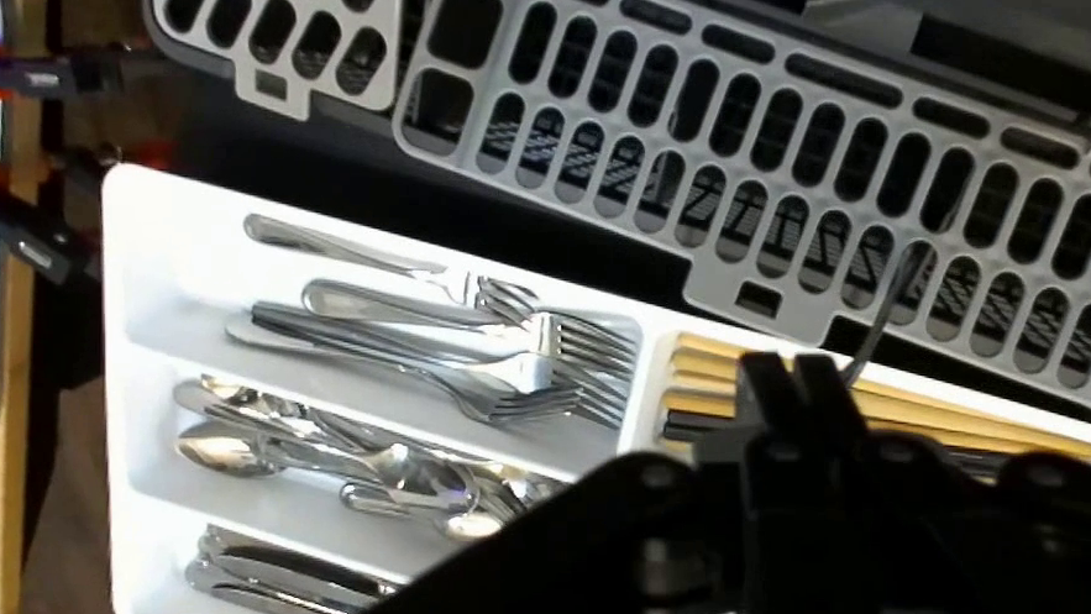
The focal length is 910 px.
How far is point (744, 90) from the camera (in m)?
0.275
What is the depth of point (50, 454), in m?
0.644
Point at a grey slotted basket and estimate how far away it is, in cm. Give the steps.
Position in the image: (739, 143)
Opposite edges: (774, 333), (867, 66)
Size in pixels = sqrt((867 - 774)^2 + (333 - 66)^2) = 283 px
True size: about 8.8 cm
Distance from the camera = focal length * true size / size in pixels = 910 * 8.8 / 283 = 28.3 cm
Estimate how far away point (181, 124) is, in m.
0.510
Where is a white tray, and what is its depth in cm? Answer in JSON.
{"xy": [189, 273], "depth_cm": 49.6}
